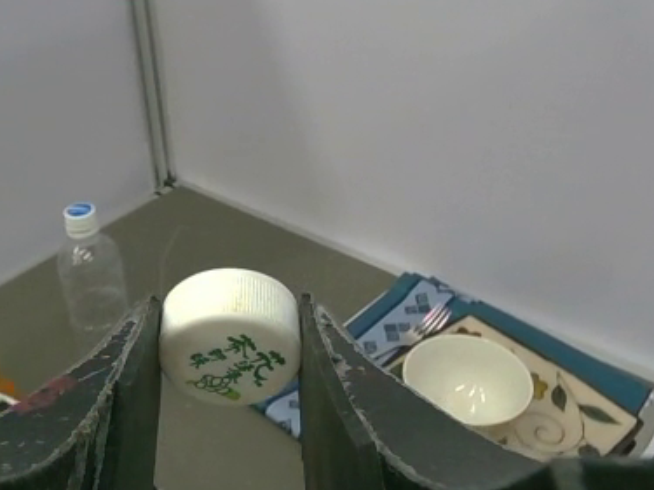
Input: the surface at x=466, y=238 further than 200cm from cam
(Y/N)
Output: N
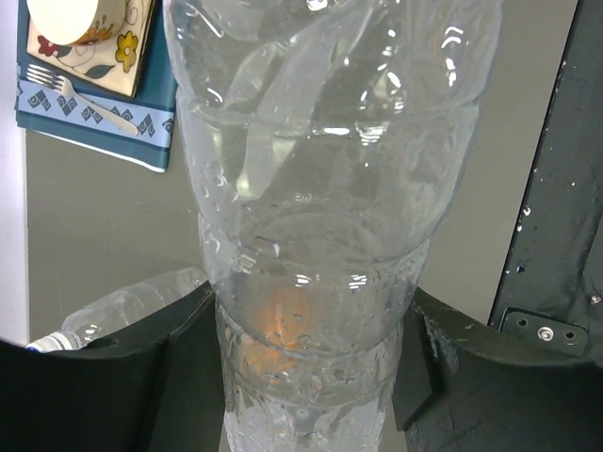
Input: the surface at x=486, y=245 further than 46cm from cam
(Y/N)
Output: N
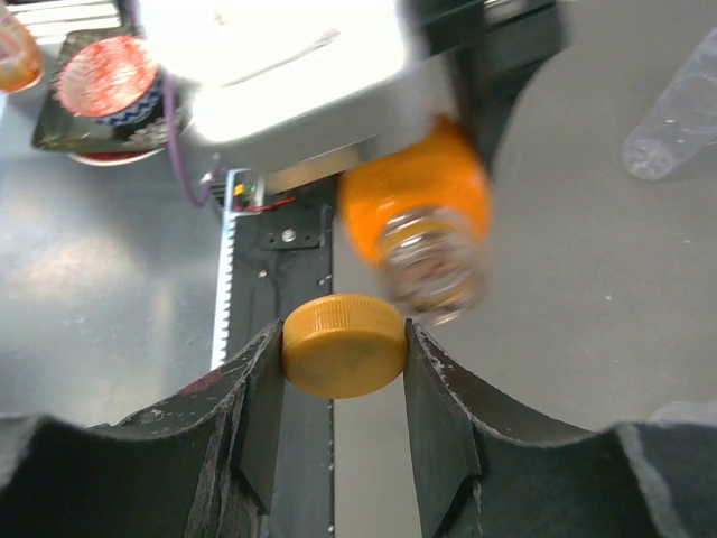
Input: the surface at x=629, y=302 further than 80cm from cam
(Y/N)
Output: N
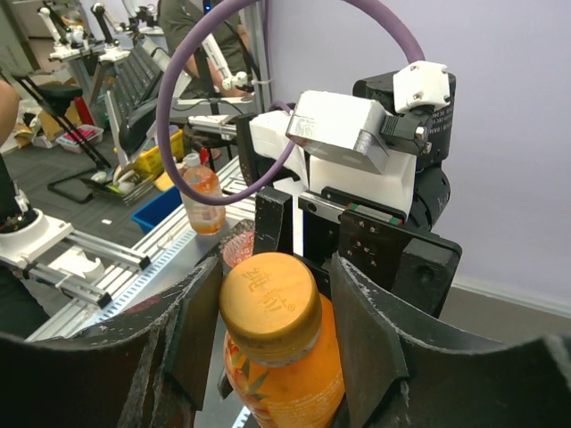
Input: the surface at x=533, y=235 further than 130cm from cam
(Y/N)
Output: N
